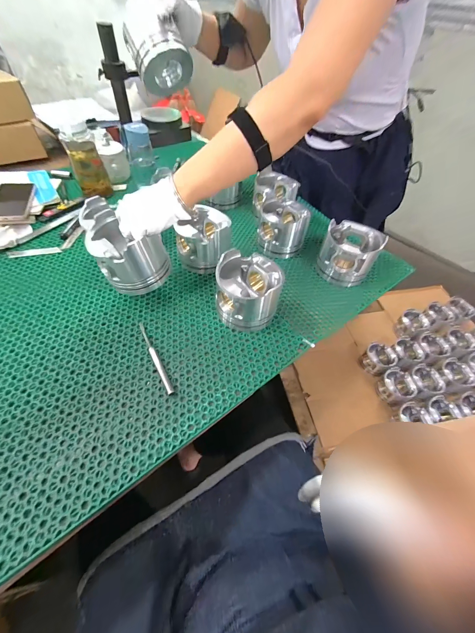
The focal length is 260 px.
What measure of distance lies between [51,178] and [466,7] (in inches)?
69.61

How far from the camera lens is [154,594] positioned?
15.18 inches

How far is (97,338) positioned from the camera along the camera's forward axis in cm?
44.0

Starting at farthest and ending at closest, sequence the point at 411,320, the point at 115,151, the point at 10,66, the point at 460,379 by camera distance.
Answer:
the point at 10,66, the point at 411,320, the point at 460,379, the point at 115,151

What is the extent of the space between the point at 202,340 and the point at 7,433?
0.945 ft

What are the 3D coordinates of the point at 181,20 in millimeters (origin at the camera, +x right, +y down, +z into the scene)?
(-113, -596, 520)

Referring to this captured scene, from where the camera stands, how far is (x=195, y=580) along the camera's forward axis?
378mm

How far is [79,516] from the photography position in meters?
0.294

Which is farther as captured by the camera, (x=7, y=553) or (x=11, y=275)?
(x=11, y=275)

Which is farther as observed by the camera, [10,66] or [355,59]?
[10,66]

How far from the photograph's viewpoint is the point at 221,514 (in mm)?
457

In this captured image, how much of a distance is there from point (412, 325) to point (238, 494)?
105.9cm

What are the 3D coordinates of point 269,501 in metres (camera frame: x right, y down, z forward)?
(0.055, 0.317, 0.444)

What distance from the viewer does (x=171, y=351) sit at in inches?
17.01

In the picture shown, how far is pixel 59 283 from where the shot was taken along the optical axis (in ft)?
1.677

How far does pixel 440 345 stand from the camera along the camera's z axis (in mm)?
1057

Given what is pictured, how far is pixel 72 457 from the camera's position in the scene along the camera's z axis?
33.2 cm

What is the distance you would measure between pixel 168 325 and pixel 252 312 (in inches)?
5.94

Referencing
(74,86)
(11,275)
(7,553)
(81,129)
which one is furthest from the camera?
(74,86)

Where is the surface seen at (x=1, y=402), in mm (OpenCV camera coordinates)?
(-335, 122, 367)

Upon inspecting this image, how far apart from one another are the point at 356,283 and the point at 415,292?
2.857ft

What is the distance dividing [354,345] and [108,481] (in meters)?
1.119

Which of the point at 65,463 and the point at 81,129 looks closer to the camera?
the point at 65,463
